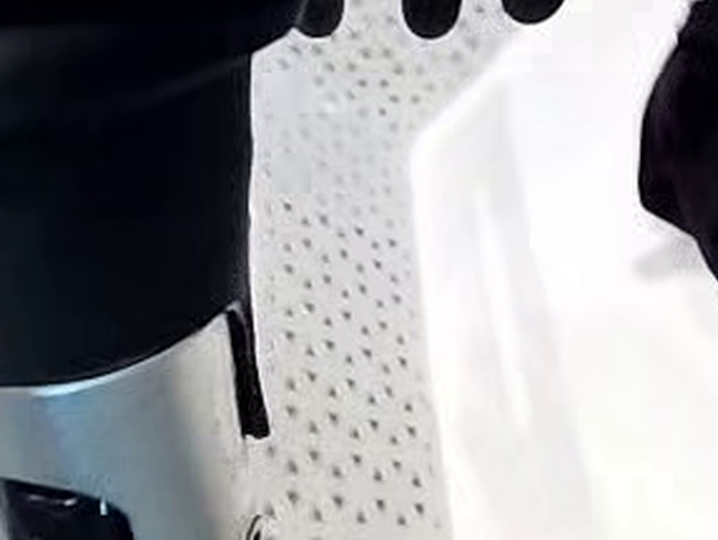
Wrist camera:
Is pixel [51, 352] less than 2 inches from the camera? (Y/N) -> N
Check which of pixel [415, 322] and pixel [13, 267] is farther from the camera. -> pixel [415, 322]
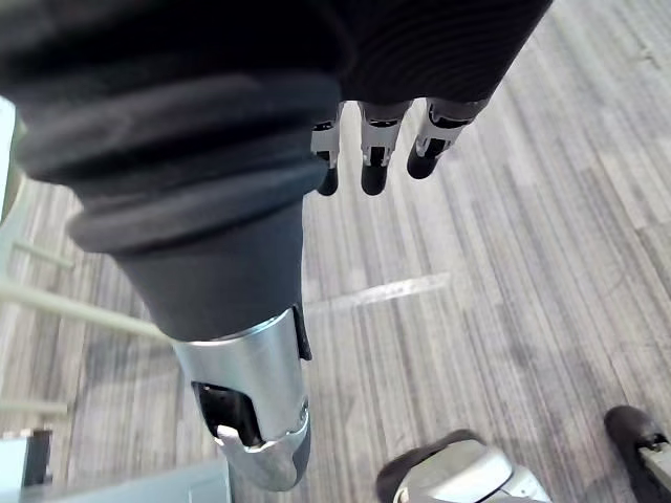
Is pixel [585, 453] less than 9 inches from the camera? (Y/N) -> N
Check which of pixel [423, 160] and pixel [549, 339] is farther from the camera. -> pixel [549, 339]
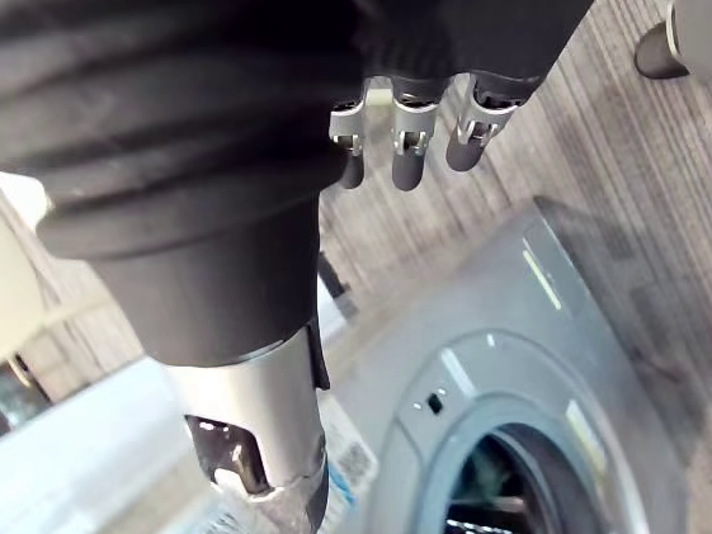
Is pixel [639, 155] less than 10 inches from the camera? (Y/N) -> N
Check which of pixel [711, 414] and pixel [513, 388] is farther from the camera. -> pixel [711, 414]
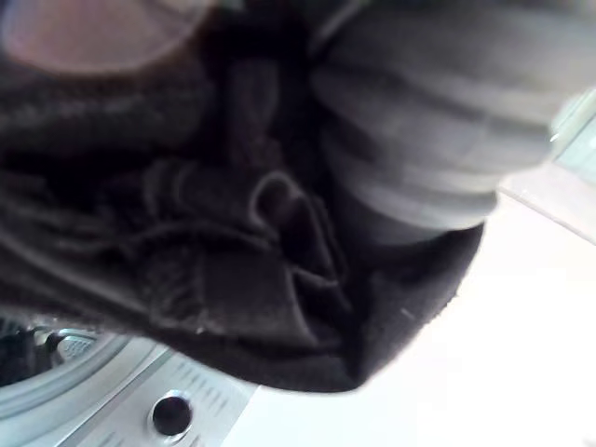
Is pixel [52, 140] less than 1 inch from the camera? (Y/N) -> N
